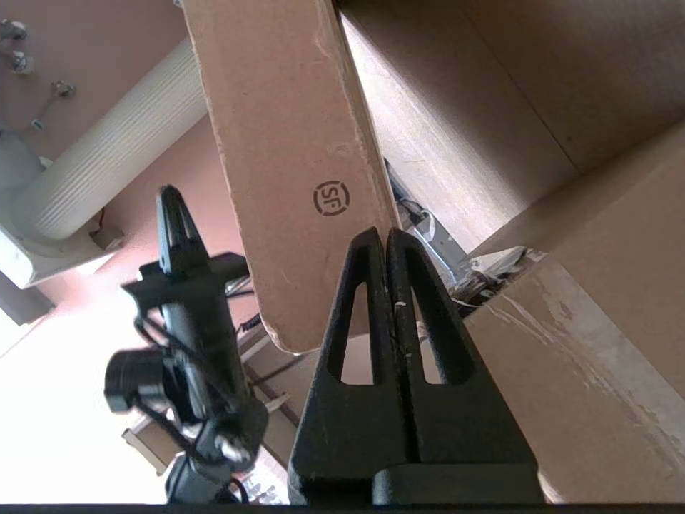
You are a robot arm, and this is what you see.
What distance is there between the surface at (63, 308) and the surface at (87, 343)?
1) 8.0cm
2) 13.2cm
2

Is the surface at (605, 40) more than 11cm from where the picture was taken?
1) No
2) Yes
2

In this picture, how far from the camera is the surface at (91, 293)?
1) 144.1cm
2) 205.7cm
1

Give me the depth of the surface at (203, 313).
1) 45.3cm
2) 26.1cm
1

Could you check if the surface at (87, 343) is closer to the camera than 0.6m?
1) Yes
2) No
2

